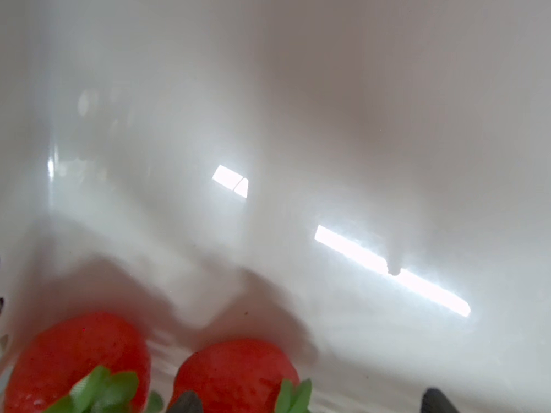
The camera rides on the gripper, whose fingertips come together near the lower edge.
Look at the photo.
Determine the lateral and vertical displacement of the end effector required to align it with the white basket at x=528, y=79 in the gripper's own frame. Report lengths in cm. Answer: right: 4.8; up: 7.3
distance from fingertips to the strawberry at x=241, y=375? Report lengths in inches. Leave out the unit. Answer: 1.1
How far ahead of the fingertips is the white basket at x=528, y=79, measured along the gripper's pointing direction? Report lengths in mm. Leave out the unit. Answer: 24
